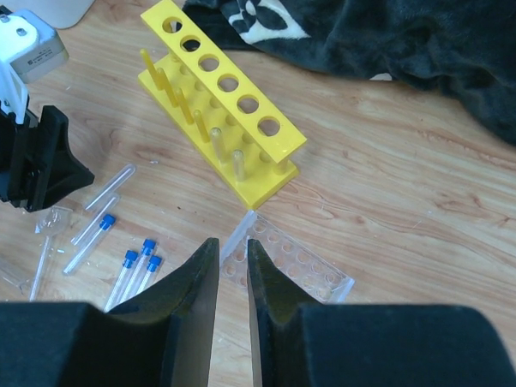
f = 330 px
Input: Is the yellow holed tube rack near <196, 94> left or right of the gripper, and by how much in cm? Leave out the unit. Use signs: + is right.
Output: -5.7
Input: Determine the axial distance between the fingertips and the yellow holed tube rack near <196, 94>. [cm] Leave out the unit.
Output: 29.7
